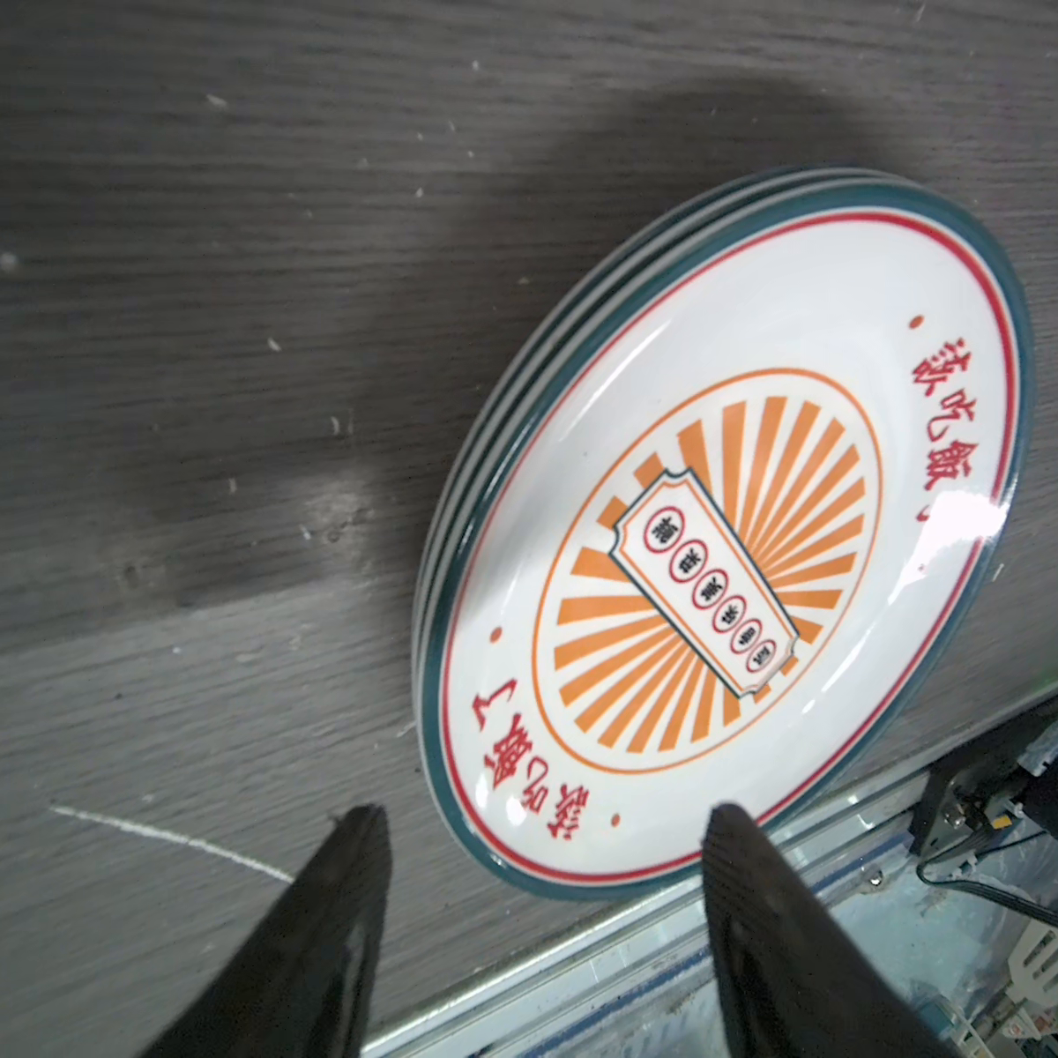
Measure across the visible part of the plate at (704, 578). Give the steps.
Actual size ≈ 17.0 cm
Edge pixels: (449, 825), (993, 241)
Size in pixels = √((993 - 449)² + (825 - 241)²) = 798 px
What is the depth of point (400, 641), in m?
0.141
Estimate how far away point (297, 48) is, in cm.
8.9
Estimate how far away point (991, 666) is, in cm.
29.8
